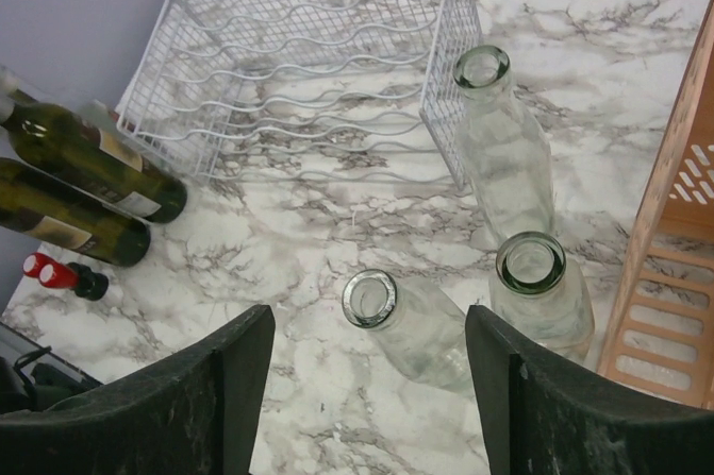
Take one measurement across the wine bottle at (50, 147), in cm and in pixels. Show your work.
Physical size ≈ 7.2 cm
Endpoints: (40, 169), (69, 111)
Size in the image = √((69 - 40)² + (169 - 111)²) = 65 px
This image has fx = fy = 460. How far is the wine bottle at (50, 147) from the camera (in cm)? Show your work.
Depth = focal length × physical size / size in the image = 460 × 7.2 / 65 = 51.0 cm
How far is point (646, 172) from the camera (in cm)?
44.7
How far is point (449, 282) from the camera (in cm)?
48.1
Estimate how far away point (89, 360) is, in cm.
62.1
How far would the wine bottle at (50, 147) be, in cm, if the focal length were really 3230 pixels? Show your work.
Depth = focal length × physical size / size in the image = 3230 × 7.2 / 65 = 357.8 cm
